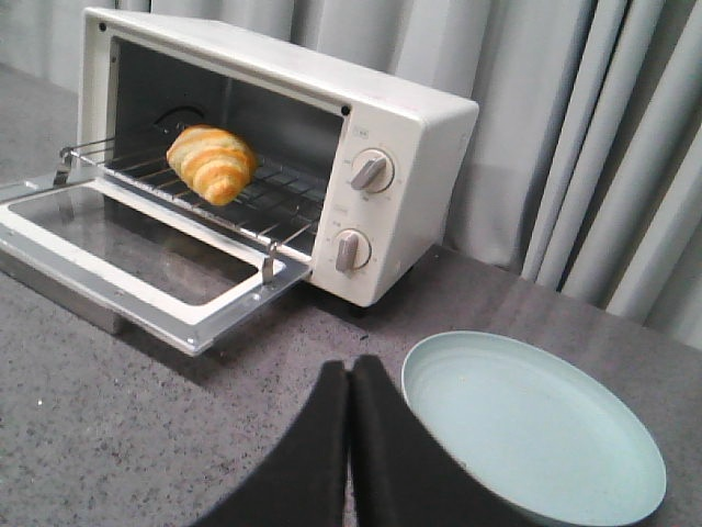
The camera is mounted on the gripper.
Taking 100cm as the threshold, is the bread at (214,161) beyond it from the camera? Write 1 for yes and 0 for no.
0
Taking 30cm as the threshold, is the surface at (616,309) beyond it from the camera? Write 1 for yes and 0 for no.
1
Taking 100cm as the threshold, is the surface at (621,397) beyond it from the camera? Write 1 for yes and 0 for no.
0
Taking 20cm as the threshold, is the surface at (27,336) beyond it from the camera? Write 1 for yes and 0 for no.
1
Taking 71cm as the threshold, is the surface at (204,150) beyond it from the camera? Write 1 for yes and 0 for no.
0
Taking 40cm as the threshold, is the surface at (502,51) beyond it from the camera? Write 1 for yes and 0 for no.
1
